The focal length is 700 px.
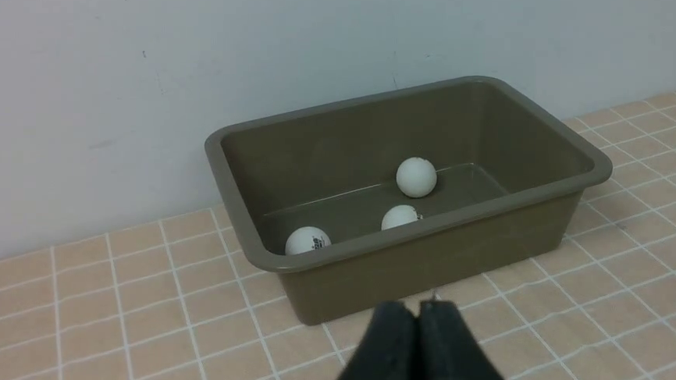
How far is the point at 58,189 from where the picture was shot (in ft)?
2.196

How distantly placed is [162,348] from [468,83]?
382 mm

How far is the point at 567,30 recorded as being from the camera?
0.755 m

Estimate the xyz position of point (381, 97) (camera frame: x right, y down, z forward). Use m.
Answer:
(0.043, -0.092, 0.691)

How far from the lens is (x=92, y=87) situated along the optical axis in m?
0.628

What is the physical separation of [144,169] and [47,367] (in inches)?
8.00

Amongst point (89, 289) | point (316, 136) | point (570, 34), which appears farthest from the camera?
point (570, 34)

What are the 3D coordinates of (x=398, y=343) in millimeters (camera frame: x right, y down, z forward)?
(8, 21, 97)

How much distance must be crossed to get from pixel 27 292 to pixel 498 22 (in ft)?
1.681

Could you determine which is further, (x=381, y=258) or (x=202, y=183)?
(x=202, y=183)

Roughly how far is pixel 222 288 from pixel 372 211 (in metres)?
0.165

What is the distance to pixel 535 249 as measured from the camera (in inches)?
23.73

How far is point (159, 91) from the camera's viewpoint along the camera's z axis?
2.130 feet

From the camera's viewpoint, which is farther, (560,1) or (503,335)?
(560,1)

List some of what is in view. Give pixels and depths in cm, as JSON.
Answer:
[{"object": "box", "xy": [446, 264], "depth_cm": 56.6}]

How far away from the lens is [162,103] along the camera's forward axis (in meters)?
0.657

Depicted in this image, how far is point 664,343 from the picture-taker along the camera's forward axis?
52.3 cm

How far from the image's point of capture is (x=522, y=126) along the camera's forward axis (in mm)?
663
